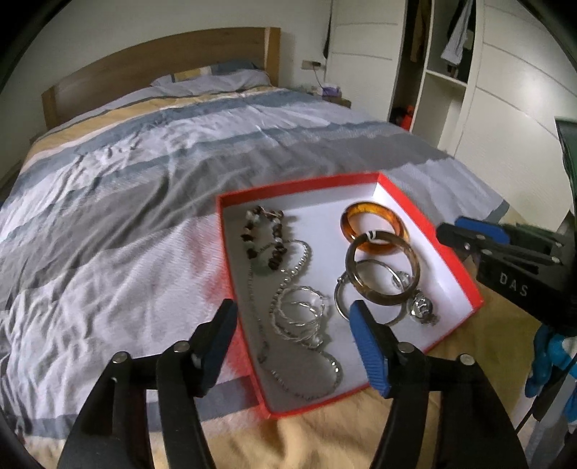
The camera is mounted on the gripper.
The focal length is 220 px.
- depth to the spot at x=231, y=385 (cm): 13
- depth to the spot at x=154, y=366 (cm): 6
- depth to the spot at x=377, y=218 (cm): 26
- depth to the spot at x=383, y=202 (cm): 27
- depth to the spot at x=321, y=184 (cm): 25
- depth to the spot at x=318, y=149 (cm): 39
